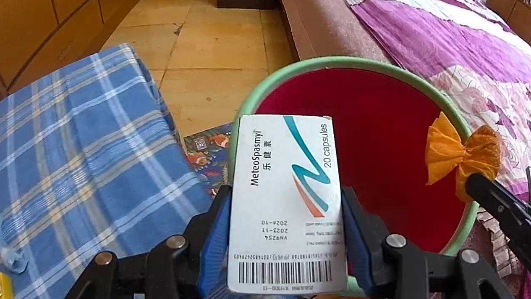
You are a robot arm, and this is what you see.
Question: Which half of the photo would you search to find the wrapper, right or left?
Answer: right

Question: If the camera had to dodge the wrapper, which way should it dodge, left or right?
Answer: left

